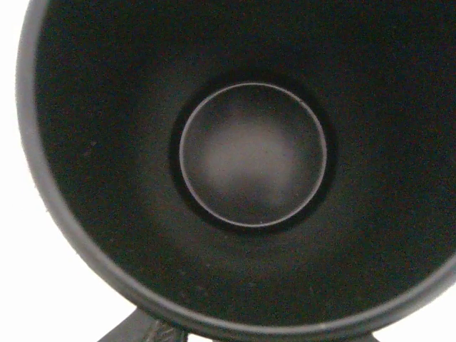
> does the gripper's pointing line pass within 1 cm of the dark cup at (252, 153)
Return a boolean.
false
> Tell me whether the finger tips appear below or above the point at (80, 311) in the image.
above
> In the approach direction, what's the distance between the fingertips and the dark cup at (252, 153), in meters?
0.055 m
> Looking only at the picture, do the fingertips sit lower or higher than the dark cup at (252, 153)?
lower
